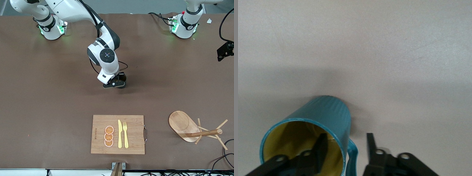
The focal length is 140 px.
How far off are the gripper fingertips from the teal-green cup at [325, 114] (centimeters)? 4.2
